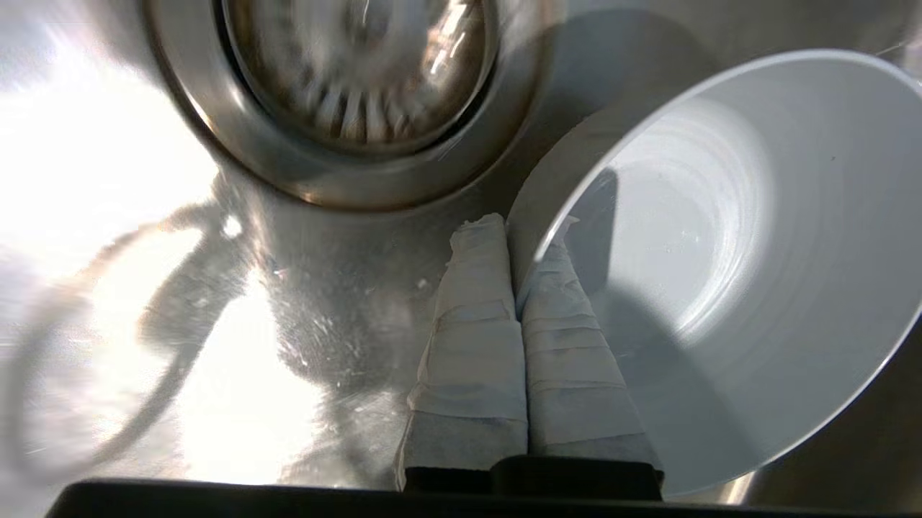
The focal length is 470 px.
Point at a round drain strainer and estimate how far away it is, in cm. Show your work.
Pixel: (366, 69)
Edge pixels: (244, 77), (486, 77)
Span in pixels = 486 - 244 = 242 px
True span ~ 7.8 cm
Distance from the camera = focal length * true span / span in pixels = 470 * 7.8 / 242 = 15.1 cm
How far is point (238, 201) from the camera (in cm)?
15.1
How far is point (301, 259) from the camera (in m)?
0.16
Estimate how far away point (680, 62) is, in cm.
17.9
